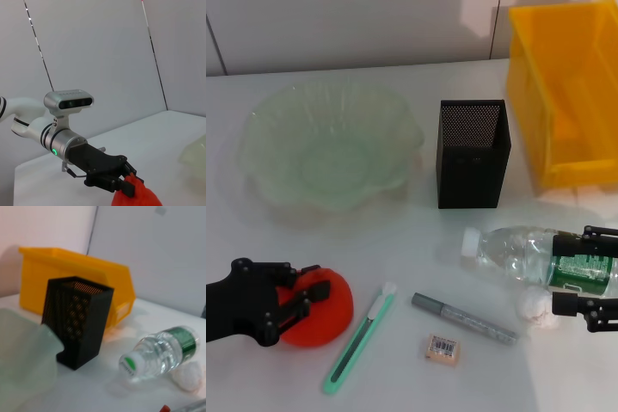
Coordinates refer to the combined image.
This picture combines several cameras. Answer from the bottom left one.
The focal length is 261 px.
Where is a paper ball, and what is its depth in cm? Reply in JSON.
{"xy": [189, 374], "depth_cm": 36.5}
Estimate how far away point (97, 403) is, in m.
0.304
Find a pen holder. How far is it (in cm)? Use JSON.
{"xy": [78, 322], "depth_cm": 34.3}
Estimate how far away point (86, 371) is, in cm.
36.5
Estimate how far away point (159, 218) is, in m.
0.772
